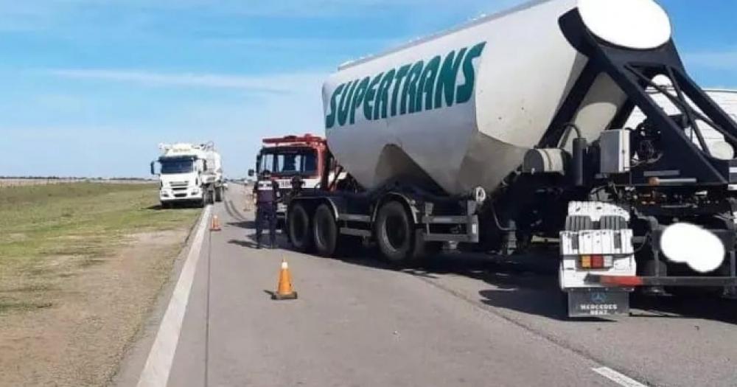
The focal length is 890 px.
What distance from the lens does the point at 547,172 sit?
11.9 metres

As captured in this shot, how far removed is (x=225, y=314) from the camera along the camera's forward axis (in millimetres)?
10766

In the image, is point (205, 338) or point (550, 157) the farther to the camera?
point (550, 157)

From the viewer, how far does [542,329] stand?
9.13 meters

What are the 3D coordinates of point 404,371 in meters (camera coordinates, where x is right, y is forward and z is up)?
(0.30, 7.42, -1.49)

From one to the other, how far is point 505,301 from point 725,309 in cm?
257

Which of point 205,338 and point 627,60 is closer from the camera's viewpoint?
point 205,338

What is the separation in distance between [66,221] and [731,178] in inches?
1185

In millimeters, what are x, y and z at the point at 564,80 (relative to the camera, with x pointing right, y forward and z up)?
(2601, 11797, 1493)

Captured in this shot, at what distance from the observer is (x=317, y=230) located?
18.8 metres

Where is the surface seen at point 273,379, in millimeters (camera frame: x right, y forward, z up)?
(-777, 7254, -1512)

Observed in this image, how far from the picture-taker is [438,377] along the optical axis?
719 centimetres

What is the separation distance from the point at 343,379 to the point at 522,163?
608cm

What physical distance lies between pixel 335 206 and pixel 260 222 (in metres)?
3.37

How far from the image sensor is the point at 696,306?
1057 centimetres

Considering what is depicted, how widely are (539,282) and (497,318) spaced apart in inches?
136

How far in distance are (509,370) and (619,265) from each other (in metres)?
2.73

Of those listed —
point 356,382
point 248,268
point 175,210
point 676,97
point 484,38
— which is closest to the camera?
point 356,382

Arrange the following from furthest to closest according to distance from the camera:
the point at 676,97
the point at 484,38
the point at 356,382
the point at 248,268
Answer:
the point at 248,268
the point at 484,38
the point at 676,97
the point at 356,382

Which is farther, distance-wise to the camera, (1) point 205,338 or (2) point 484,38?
(2) point 484,38

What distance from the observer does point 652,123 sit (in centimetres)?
1069

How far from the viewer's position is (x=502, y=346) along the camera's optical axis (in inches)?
328

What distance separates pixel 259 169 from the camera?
24.4 metres
